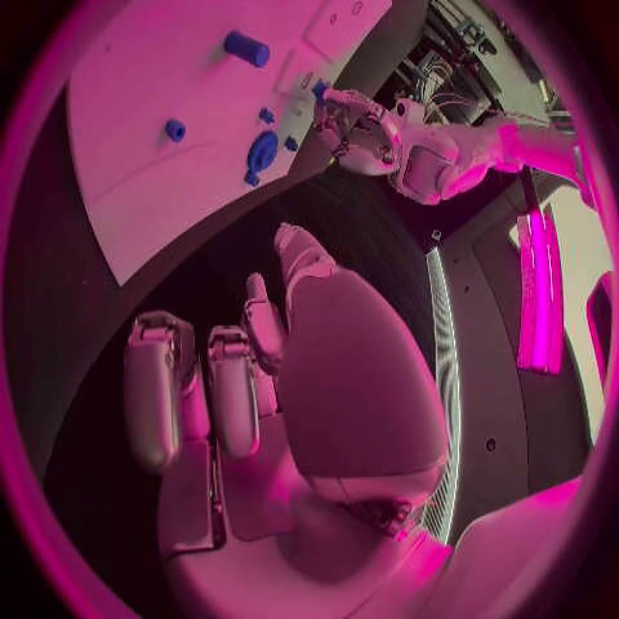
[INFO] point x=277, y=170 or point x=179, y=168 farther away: point x=277, y=170
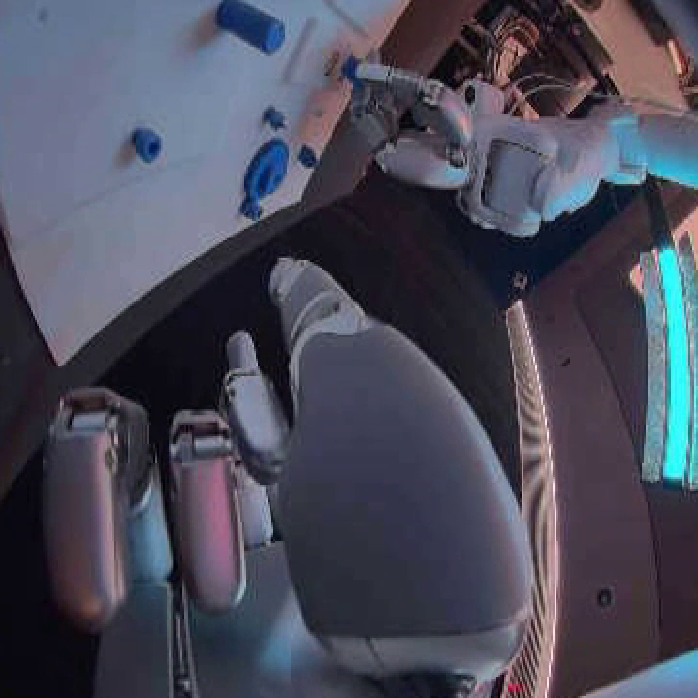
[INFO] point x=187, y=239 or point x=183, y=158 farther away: point x=187, y=239
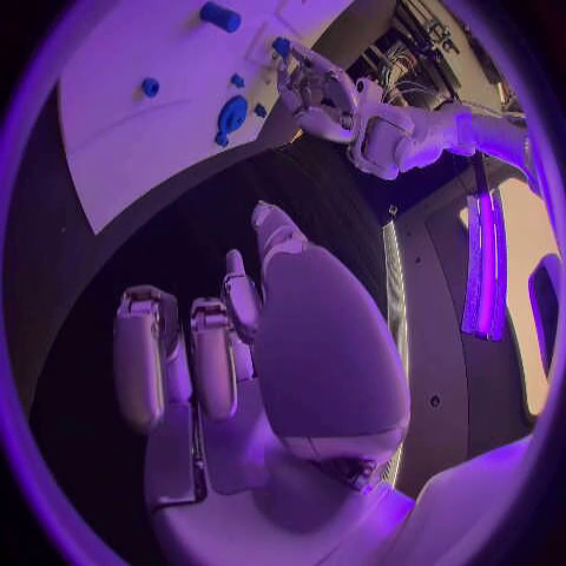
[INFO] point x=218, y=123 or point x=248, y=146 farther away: point x=248, y=146
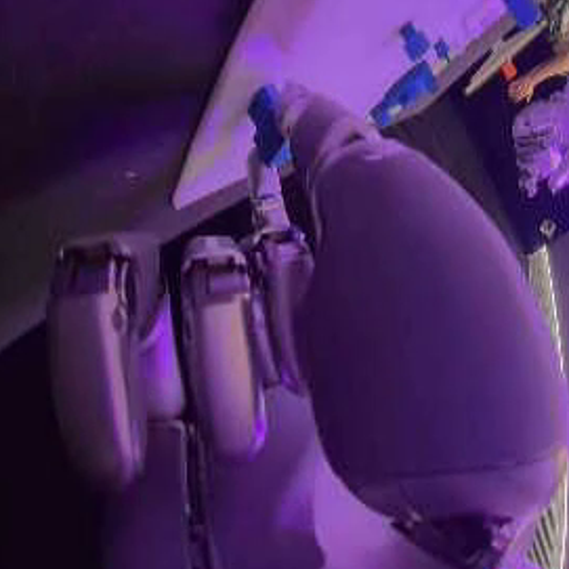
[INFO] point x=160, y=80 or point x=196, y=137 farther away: point x=196, y=137
